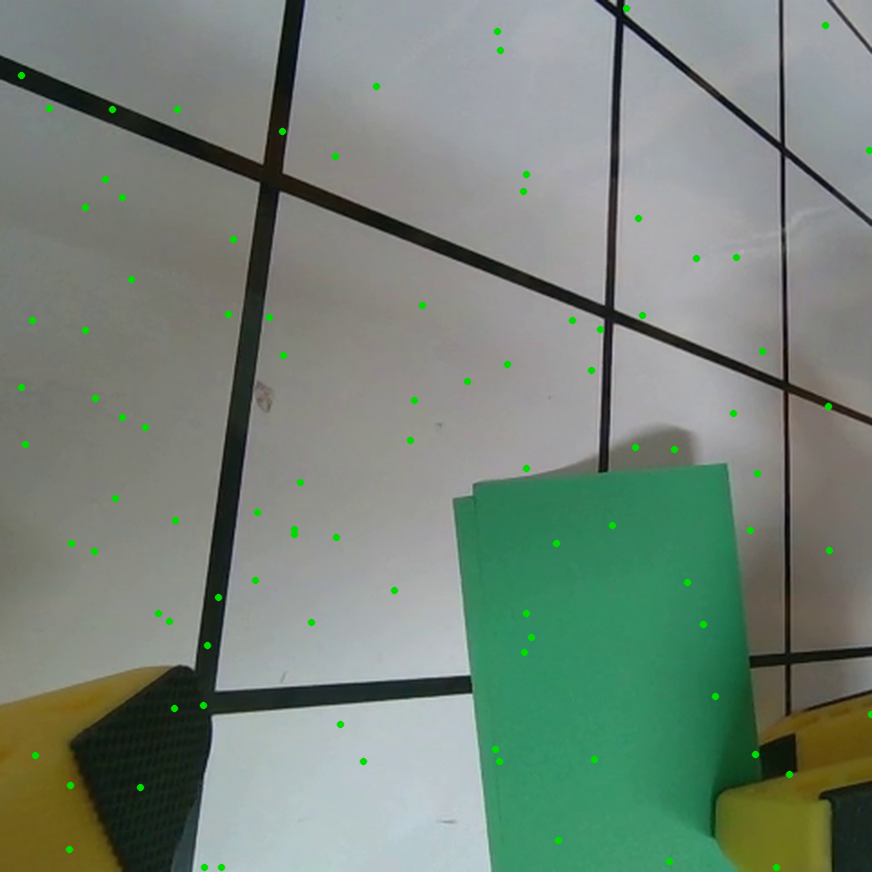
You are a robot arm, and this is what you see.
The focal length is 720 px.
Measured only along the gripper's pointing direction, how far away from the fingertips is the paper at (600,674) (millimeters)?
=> 69
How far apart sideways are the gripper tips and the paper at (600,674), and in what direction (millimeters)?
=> 13 to the right
